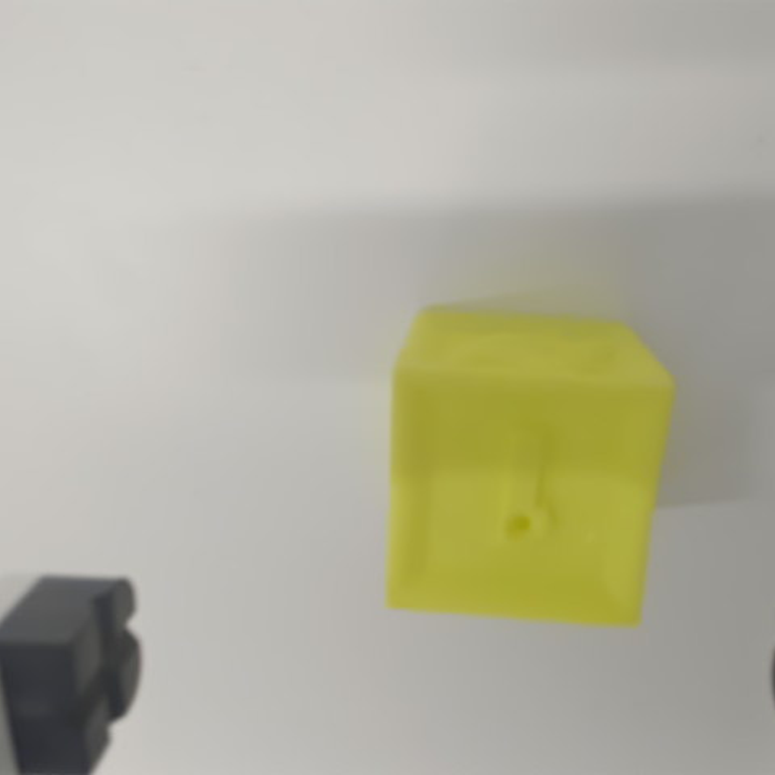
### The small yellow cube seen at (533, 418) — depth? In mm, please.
~163 millimeters

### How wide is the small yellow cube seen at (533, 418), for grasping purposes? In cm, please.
~5.4 centimeters

